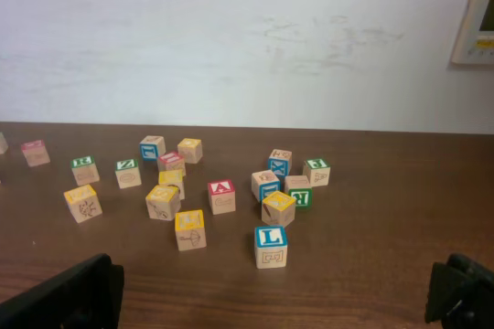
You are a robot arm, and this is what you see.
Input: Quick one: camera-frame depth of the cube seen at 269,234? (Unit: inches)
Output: 12.0 inches
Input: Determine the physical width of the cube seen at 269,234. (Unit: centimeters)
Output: 3.2 centimeters
